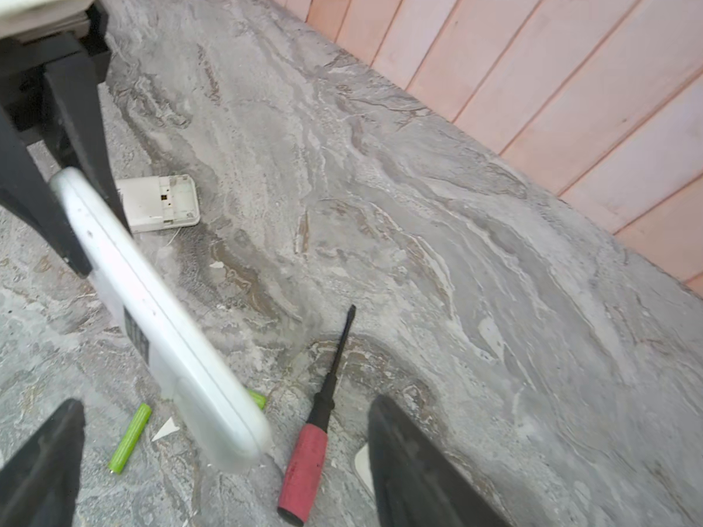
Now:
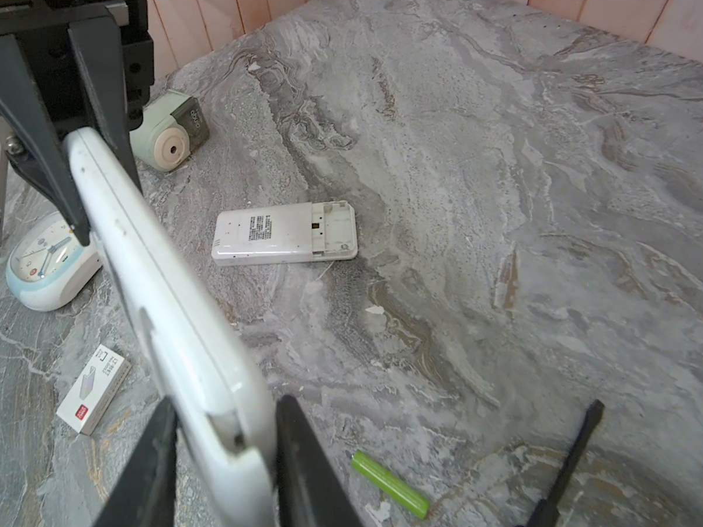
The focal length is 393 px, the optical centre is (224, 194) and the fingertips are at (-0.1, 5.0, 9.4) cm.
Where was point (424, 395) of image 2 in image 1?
[256, 323]
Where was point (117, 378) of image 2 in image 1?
out of view
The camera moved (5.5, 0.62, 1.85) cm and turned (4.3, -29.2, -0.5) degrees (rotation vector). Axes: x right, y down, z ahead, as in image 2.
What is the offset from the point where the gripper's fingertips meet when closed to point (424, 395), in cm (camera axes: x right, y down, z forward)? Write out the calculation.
In image 1: (256, 323)
Lens distortion: small
Without the rotation = (256, 323) rotated by (-4.3, 29.2, 0.5) degrees = (491, 389)
Disparity in x = 491 - 424 = 67 px
Pixels from centre = 491 - 224 = 267 px
Depth = (focal length × move right - pixels from centre × move ahead) / disparity = (393 × 5.5 - 267 × 1.85) / 67 = (2161.5 - 493.95) / 67 = 1667.55 / 67 = 24.9 cm
Right of the camera ≈ 12.8 cm
Down from the camera ≈ 12.0 cm
Offset = (right, down, depth) - fingertips = (12.8, 12.0, 24.9) - (-0.1, 5.0, 9.4) = (12.9, 7.0, 15.5) cm
Between the fingers? no
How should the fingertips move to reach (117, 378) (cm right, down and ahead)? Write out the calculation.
In image 1: out of view, so can't triangulate
Depth ≈ 31.6 cm
Right of the camera ≈ -8.6 cm
Down from the camera ≈ 13.9 cm
Offset = (right, down, depth) - fingertips = (-8.6, 13.9, 31.6) - (-0.1, 5.0, 9.4) = (-8.5, 8.9, 22.2) cm
Between the fingers? no
